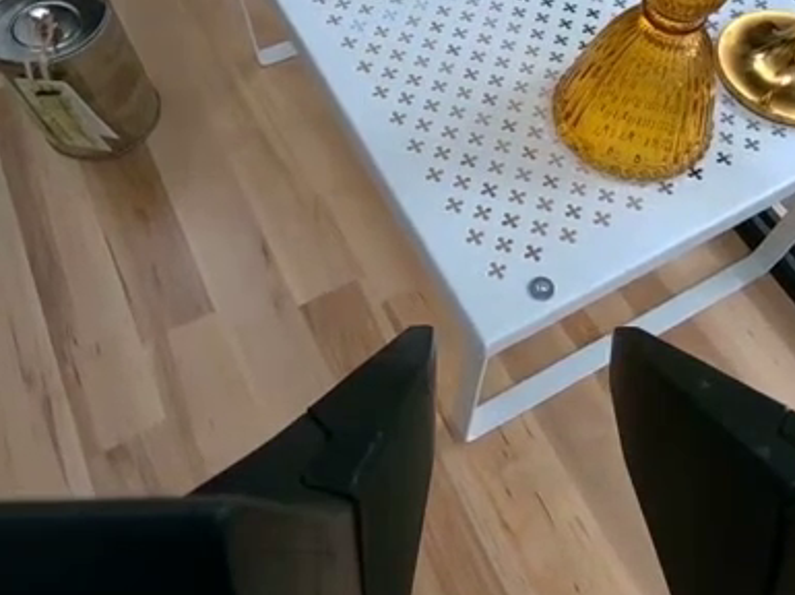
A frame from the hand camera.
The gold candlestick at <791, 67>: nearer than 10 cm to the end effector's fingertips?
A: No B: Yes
A
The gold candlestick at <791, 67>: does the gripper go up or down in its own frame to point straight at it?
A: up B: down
A
